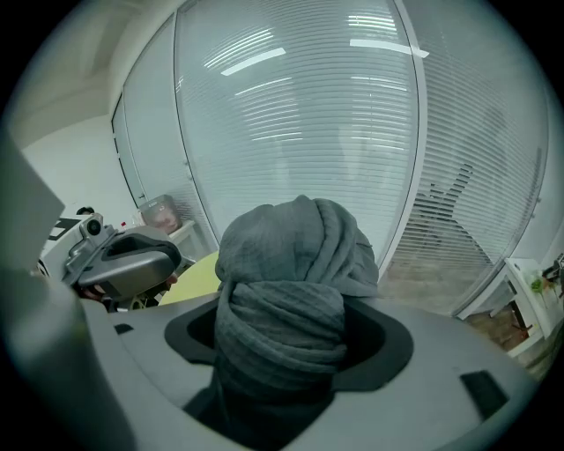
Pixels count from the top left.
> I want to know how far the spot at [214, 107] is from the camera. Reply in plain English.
Somewhere near 45.7 centimetres.
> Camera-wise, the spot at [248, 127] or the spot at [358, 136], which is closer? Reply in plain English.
The spot at [358, 136] is closer to the camera.
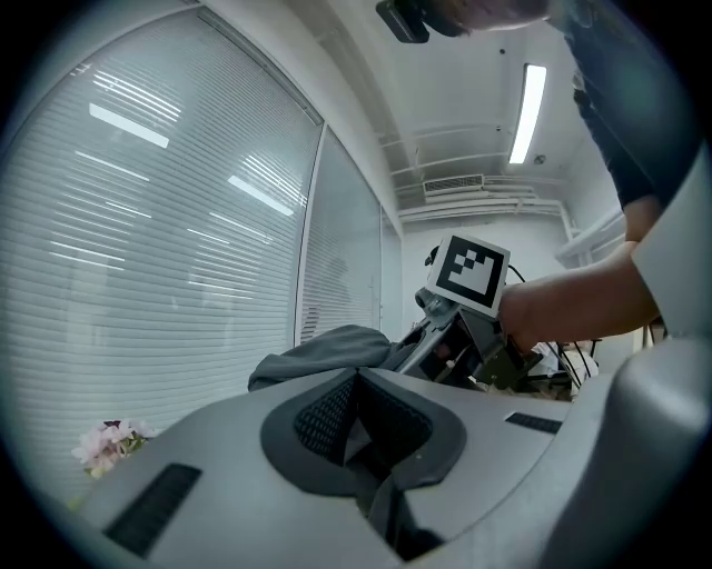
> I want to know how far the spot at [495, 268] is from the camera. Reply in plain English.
Somewhere near 11.8 centimetres.
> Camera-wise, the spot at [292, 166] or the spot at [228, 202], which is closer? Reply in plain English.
The spot at [228, 202] is closer to the camera.
